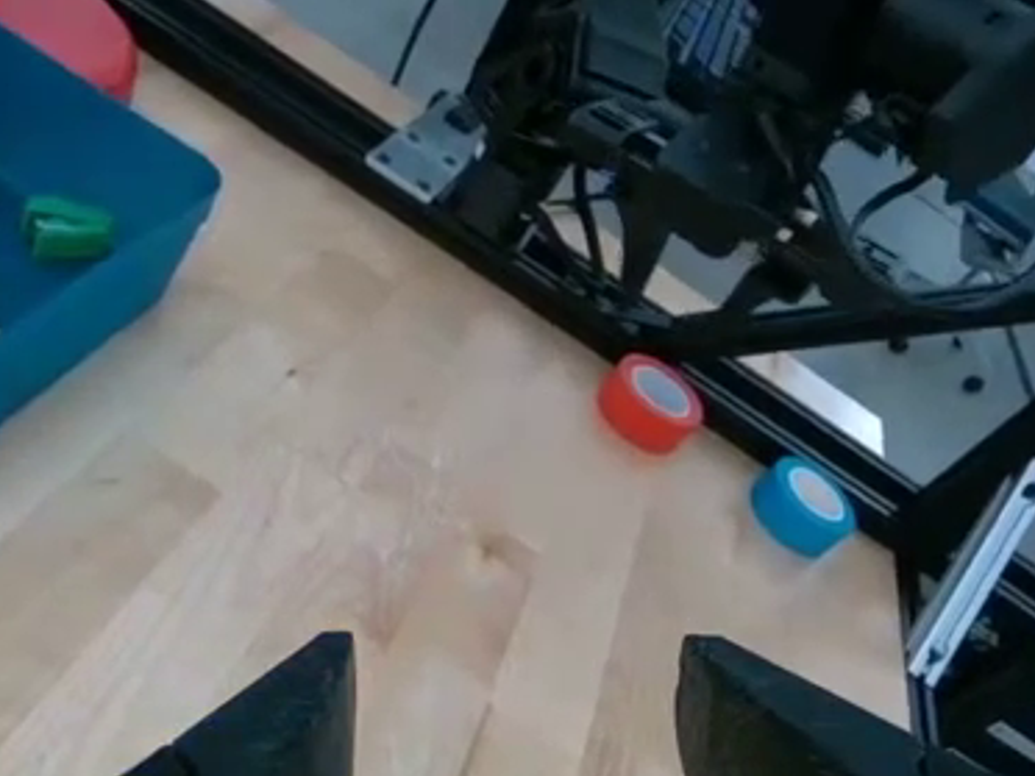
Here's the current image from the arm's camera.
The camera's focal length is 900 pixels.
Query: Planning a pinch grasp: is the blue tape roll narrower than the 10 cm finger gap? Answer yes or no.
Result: Yes.
